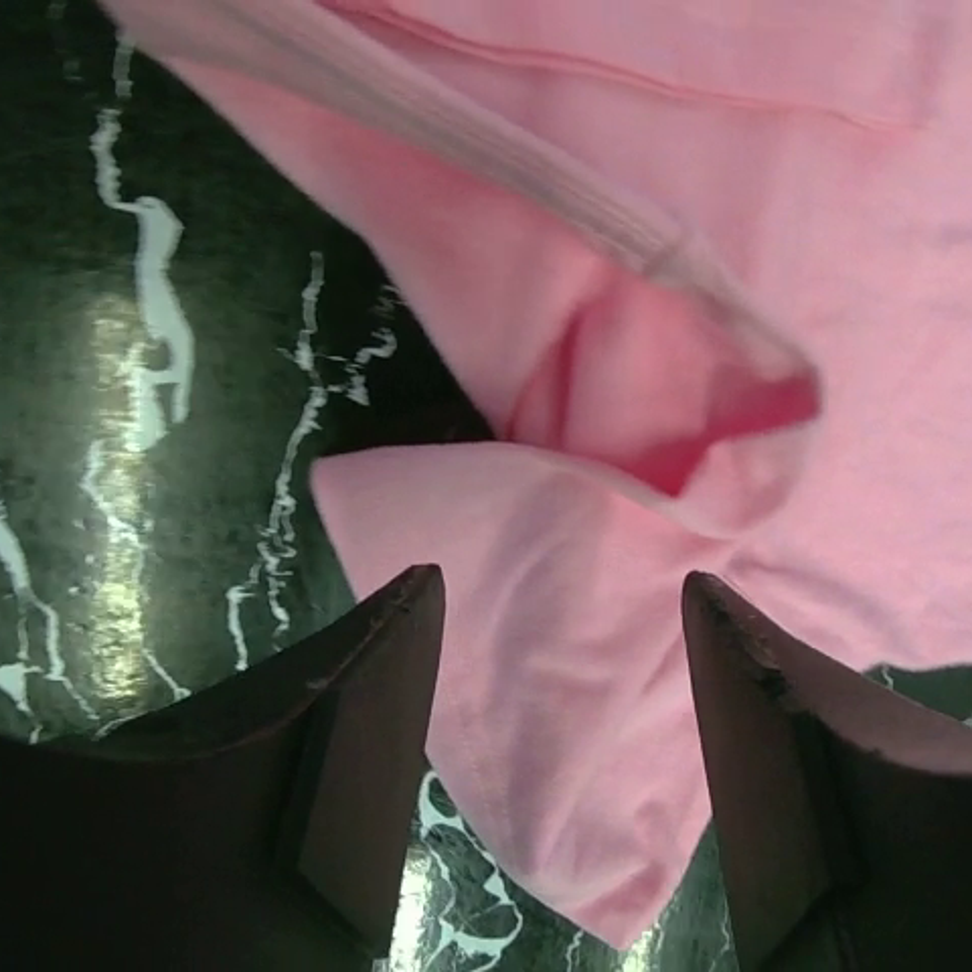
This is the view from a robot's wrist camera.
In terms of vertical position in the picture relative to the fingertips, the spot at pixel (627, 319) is further up.
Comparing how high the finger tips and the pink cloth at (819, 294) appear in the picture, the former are lower.
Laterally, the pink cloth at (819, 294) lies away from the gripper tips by 65 mm to the right.
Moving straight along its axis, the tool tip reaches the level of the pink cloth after 90 mm.
